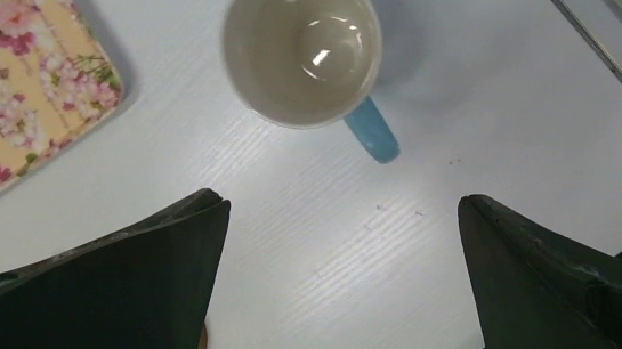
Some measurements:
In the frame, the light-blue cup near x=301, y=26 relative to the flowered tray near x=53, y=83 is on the right.
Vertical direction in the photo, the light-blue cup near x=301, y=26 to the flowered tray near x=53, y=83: down.
